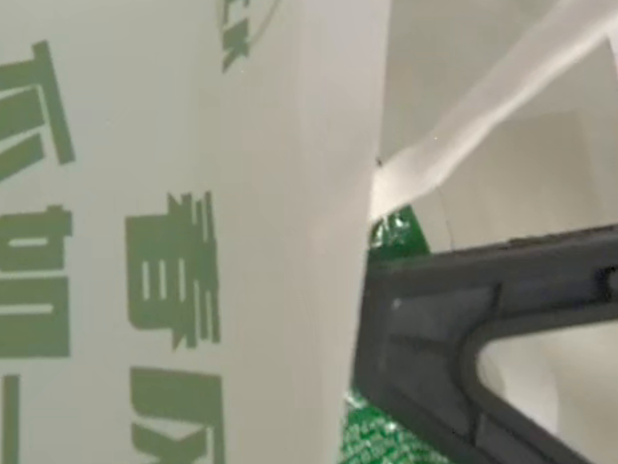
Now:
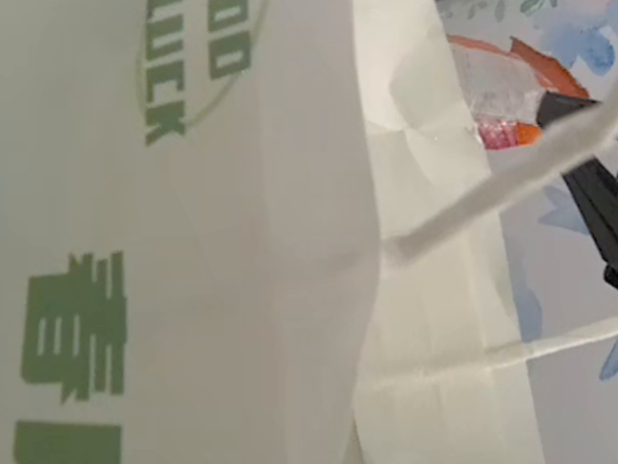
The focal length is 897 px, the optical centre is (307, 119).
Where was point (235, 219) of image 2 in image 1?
moved
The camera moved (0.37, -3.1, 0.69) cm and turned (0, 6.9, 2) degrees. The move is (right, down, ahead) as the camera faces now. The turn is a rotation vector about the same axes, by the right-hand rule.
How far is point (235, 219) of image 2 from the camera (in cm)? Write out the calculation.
In image 1: it moved, so can't triangulate
Depth ≈ 11.4 cm
